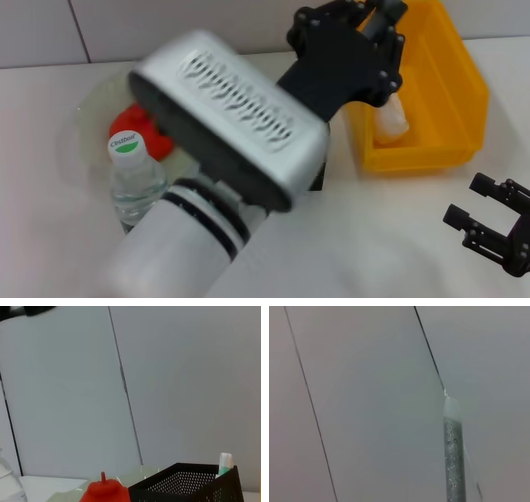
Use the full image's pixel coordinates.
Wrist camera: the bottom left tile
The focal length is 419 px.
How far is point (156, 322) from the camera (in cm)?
66.0
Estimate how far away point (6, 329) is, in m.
0.941
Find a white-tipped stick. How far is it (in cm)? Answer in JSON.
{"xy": [224, 462], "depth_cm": 36.7}
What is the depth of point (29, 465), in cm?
98.8
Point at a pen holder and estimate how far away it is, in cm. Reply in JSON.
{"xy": [188, 500], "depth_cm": 32.7}
